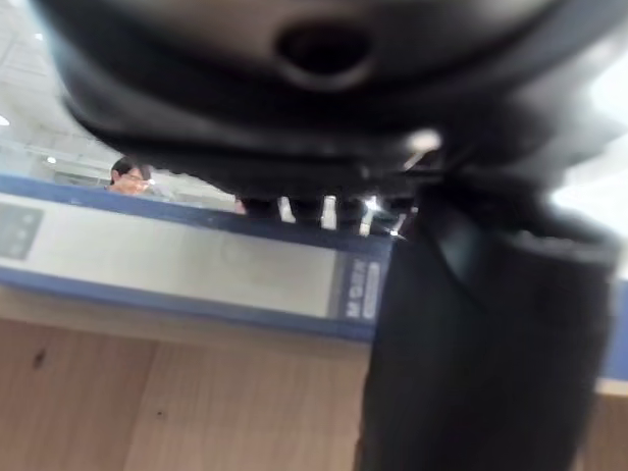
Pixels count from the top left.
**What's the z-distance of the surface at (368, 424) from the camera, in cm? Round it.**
The depth is 7 centimetres.

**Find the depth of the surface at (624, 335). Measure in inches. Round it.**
The surface at (624, 335) sits about 4 inches away.

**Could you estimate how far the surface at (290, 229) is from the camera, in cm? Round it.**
The camera is 11 centimetres from the surface at (290, 229).

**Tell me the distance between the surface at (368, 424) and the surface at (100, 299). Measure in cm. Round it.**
Close to 9 centimetres.

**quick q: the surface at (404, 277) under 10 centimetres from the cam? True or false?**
true

